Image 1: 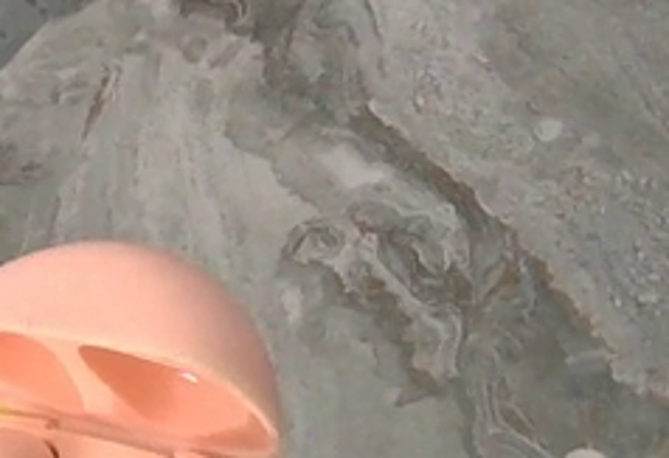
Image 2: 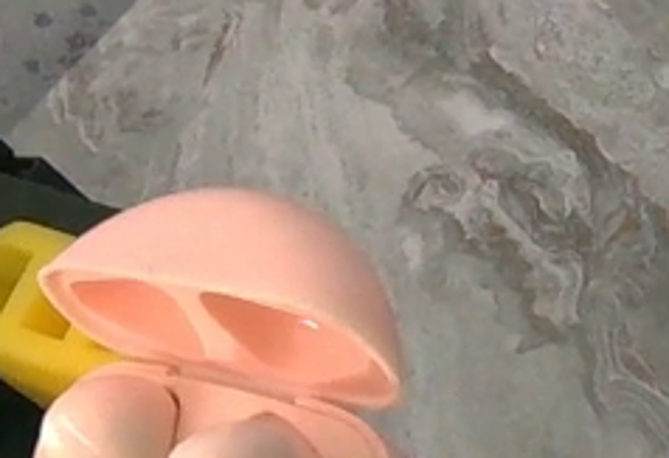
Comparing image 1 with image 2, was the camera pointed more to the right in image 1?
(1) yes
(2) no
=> (1)
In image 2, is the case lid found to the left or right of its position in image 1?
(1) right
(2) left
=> (1)
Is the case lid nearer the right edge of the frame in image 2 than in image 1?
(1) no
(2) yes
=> (2)
